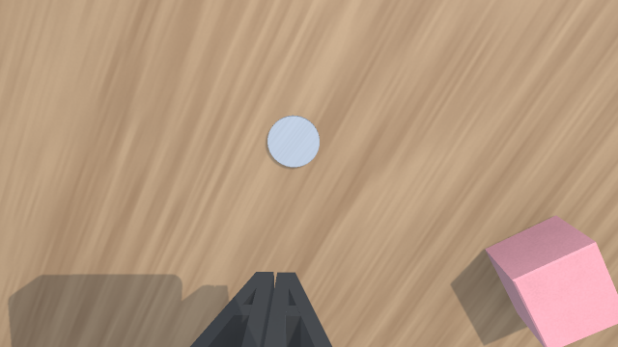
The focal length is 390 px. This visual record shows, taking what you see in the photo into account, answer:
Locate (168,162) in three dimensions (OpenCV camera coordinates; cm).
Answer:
(-5.3, -0.4, 14.7)

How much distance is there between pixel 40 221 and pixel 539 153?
192 mm

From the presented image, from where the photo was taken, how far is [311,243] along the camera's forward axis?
0.509 ft

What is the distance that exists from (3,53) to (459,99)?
160 mm

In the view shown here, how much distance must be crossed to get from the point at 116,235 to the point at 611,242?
19.5cm

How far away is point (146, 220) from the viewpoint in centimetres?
15.4

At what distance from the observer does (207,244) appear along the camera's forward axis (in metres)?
0.156

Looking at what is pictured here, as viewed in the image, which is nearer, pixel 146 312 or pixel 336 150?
pixel 336 150

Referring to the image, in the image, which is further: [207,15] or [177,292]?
[177,292]

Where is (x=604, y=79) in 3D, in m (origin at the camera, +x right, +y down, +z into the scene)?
(0.102, -0.032, 0.135)

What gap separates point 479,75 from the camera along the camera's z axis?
136 mm

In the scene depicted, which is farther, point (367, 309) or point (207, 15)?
point (367, 309)

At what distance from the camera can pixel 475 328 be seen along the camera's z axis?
0.165 meters

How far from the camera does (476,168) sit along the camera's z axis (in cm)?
14.5

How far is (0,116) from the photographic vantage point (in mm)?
143

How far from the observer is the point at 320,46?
5.27 inches

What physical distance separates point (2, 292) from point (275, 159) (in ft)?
0.428
